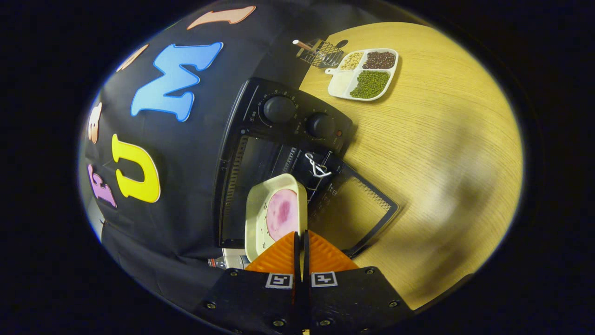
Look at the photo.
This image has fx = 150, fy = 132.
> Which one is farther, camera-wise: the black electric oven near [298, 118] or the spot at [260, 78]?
The black electric oven near [298, 118]
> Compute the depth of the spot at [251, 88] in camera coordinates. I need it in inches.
5.4 in
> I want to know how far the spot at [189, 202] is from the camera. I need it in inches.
19.4 in
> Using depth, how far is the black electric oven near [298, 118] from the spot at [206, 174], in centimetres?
46.0 cm
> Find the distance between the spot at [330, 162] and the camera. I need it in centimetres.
21.7 cm
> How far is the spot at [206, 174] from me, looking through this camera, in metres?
0.473 m
